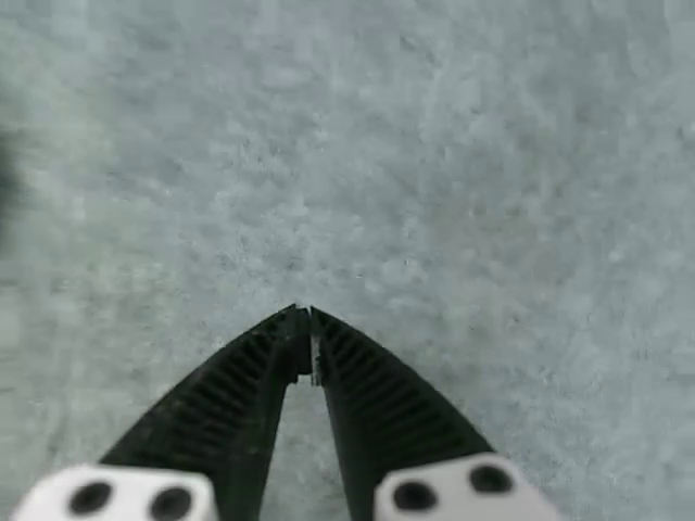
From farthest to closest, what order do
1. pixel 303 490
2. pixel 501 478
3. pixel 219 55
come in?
pixel 303 490, pixel 219 55, pixel 501 478

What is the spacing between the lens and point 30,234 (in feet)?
0.582

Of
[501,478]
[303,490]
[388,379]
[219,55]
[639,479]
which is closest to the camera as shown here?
[501,478]

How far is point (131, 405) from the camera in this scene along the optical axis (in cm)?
19.6

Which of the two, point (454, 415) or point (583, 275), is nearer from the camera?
point (454, 415)

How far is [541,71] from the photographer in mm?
213

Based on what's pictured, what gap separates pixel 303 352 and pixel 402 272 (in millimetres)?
98

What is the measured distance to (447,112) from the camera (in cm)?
20.7

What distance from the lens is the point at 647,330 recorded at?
249mm

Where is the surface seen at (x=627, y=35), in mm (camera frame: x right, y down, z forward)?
(126, -97, 218)

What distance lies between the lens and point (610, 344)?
0.810 feet

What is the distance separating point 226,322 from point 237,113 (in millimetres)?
82

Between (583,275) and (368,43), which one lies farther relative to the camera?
(583,275)

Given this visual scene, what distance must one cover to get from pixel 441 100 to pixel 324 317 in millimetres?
121

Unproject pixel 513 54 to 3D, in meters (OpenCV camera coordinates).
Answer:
(0.072, -0.084, 0.208)

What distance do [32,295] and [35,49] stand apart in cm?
8.7

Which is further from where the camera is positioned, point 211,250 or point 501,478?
point 211,250

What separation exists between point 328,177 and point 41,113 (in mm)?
104

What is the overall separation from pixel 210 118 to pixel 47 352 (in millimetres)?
107

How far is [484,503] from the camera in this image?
0.072 metres

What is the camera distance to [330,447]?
0.718 ft

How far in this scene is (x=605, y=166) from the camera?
229 millimetres

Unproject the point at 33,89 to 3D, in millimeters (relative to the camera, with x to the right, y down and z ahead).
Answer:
(-106, -57, 171)
